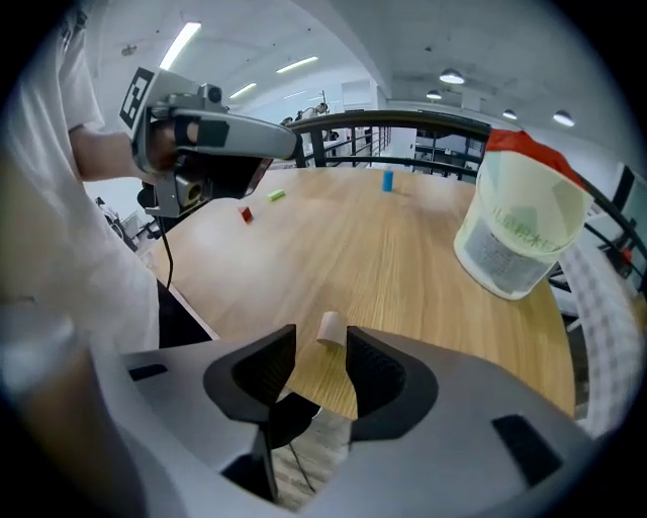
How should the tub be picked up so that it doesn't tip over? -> Grip its sides and keep it upright.
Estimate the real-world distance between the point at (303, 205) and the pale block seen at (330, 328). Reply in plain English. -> Approximately 36.0 cm.
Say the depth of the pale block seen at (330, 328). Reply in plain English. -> Close to 16.3 cm.
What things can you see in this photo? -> There is a wooden table with small coloured blocks, a pale tub, a black railing, a person's arm and gripper devices.
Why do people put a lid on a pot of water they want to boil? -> To keep heat in so it boils faster.
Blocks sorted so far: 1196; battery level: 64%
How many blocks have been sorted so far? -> 1196 blocks
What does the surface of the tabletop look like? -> It has a light brown wood grain.
